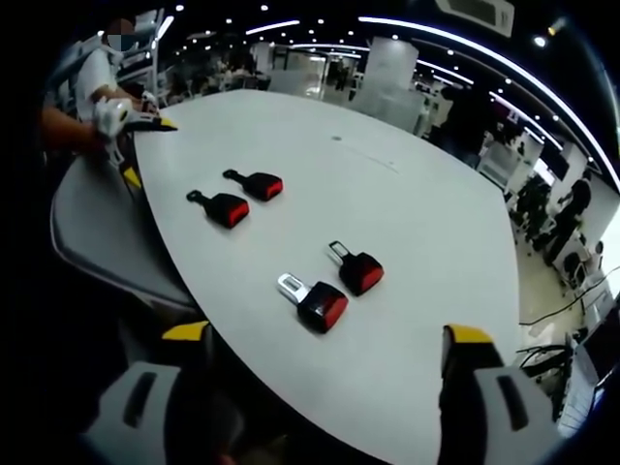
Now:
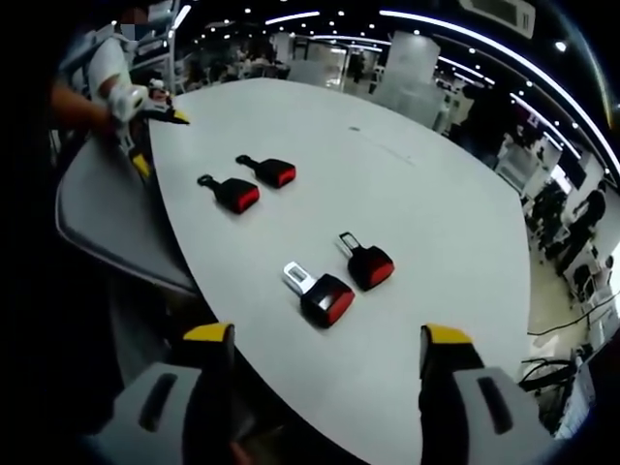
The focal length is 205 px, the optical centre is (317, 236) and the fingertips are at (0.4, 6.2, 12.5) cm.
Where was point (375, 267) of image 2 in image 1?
[365, 273]
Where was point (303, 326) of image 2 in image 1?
[301, 333]
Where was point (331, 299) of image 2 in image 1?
[327, 306]
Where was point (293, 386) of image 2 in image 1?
[296, 389]
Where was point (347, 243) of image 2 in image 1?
[337, 251]
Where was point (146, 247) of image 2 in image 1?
[141, 264]
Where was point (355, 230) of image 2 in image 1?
[343, 238]
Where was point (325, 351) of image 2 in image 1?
[323, 354]
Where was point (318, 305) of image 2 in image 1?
[315, 311]
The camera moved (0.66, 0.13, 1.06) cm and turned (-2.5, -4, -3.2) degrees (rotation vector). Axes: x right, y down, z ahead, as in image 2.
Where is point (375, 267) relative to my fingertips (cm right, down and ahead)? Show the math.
Match in image 1: (365, 273)
Lens distortion: small
Without the rotation = (365, 273) rotated by (2.5, 4, 3.2) degrees = (378, 267)
Shift in x = 378 - 375 = 3 px, too small to triangulate
Estimated depth ≈ 24.3 cm
Right of the camera ≈ 7.1 cm
Down from the camera ≈ 3.8 cm
From the fingertips = (right, down, depth) - fingertips = (7.1, 3.8, 24.3) - (0.4, 6.2, 12.5) = (6.7, -2.4, 11.8) cm
Between the fingers? no
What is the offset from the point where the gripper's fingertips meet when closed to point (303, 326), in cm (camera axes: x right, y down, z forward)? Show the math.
Match in image 1: (301, 333)
Lens distortion: small
Without the rotation = (301, 333) rotated by (2.5, 4, 3.2) degrees = (310, 321)
Shift in x = 310 - 303 = 7 px, too small to triangulate
Estimated depth ≈ 21.5 cm
Right of the camera ≈ -1.5 cm
Down from the camera ≈ 10.2 cm
From the fingertips = (right, down, depth) - fingertips = (-1.5, 10.2, 21.5) - (0.4, 6.2, 12.5) = (-1.9, 4.0, 9.0) cm
Between the fingers? no
